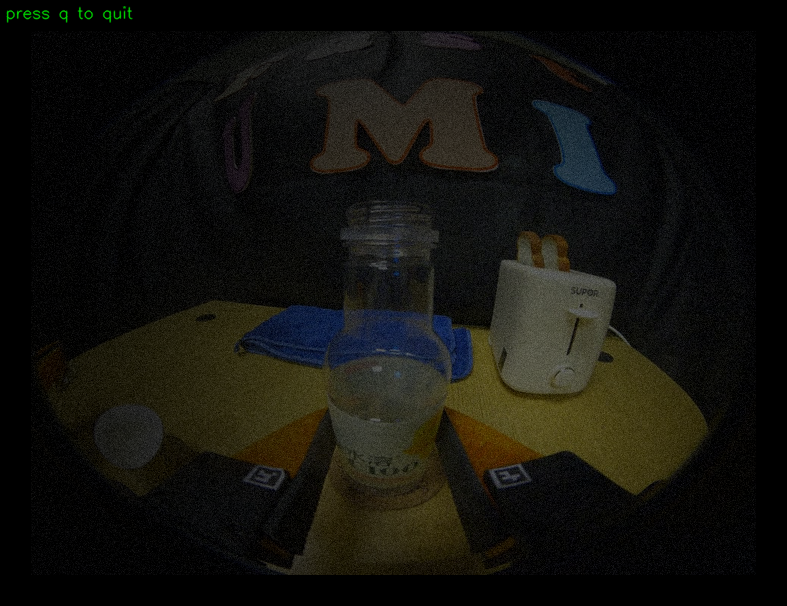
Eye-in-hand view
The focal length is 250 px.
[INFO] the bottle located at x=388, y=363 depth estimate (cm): 9.3
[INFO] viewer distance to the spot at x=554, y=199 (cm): 33.7
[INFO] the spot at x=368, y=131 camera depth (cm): 35.9
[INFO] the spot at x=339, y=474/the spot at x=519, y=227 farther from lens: spot at x=519, y=227
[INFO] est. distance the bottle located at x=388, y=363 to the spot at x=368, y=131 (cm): 49.1
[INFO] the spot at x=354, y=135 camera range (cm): 36.7
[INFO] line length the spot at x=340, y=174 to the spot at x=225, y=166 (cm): 37.2
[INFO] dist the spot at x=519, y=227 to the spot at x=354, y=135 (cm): 37.6
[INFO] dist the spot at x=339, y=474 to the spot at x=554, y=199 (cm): 53.4
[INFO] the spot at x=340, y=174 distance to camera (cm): 40.7
